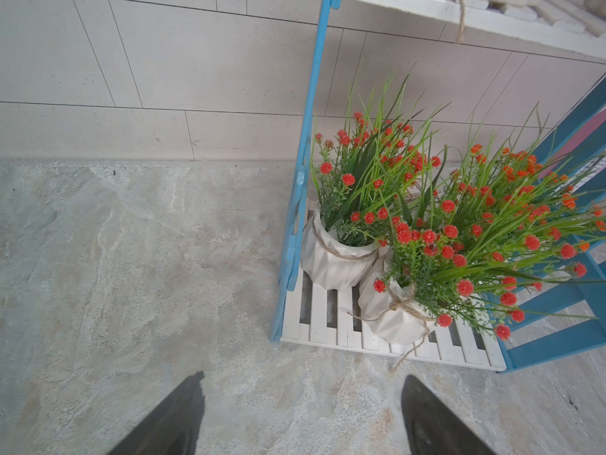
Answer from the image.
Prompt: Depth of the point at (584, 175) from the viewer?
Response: Looks like 241 mm.

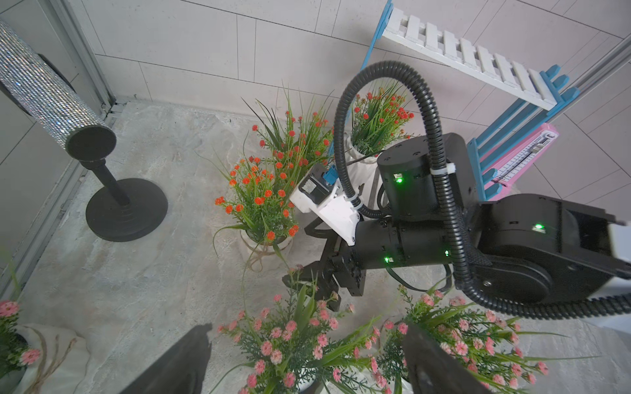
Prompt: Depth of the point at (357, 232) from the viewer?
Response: Looks like 256 mm.

